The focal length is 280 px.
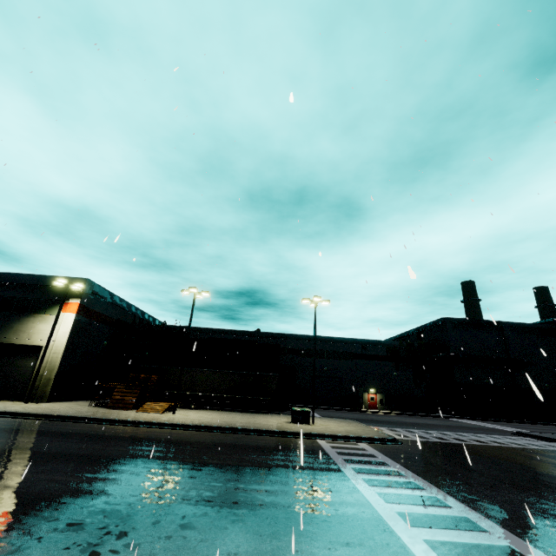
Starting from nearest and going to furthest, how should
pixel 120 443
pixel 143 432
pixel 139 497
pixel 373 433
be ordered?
pixel 139 497 < pixel 120 443 < pixel 143 432 < pixel 373 433

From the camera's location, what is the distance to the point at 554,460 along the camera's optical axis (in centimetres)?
1552

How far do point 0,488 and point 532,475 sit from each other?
735 inches

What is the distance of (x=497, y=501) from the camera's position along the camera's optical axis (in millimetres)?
8445

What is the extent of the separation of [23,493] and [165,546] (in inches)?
179

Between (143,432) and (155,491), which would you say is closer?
(155,491)

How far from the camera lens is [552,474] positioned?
12.2 m

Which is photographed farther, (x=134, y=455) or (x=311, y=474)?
(x=134, y=455)

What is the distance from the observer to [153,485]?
7824 millimetres

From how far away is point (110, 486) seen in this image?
755 cm

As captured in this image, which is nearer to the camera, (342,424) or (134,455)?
(134,455)

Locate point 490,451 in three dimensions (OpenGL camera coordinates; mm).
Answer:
(12822, -10462, -16781)

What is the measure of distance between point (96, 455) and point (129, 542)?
6720mm

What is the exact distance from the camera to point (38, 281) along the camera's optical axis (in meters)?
26.3

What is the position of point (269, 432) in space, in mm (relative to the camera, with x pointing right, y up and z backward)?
(-501, -9369, -16891)

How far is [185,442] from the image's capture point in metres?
13.3

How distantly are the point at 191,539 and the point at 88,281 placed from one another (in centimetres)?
2742

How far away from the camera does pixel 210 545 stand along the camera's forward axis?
5164 mm

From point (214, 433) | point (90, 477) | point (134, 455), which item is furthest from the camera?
point (214, 433)

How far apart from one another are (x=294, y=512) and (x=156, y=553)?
329 cm

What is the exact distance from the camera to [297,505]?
7.18 metres

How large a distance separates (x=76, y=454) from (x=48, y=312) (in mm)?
21032

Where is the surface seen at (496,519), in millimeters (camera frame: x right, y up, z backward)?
(5618, -6221, -7148)
